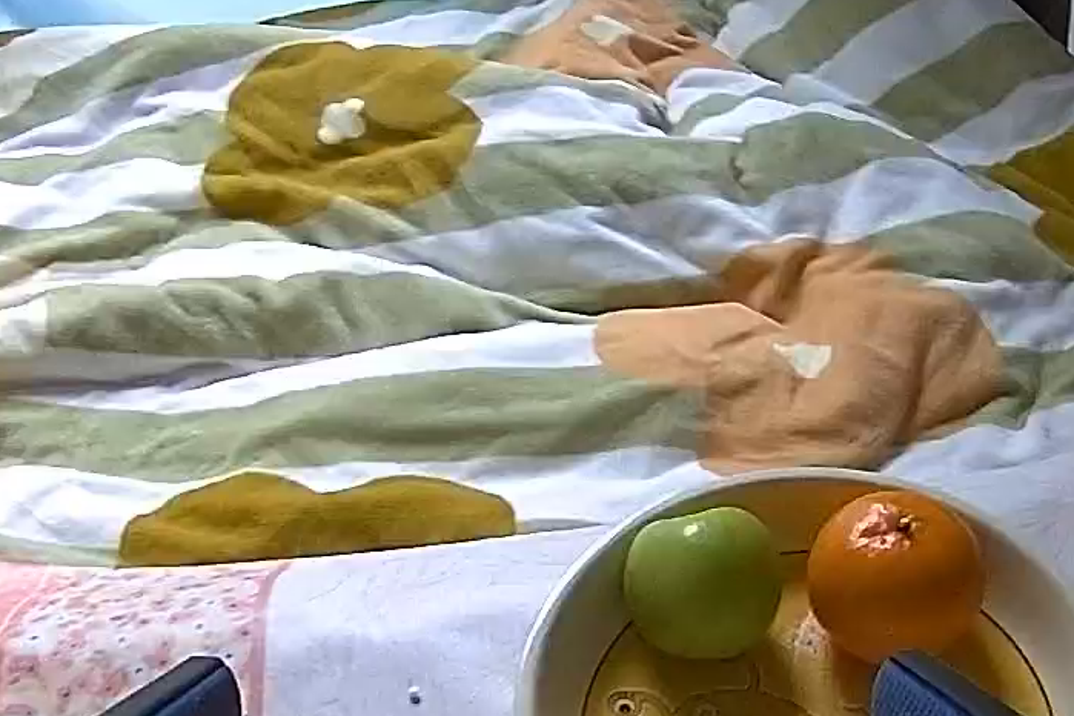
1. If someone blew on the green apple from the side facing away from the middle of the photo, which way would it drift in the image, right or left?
left
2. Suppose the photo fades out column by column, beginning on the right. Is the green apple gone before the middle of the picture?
yes
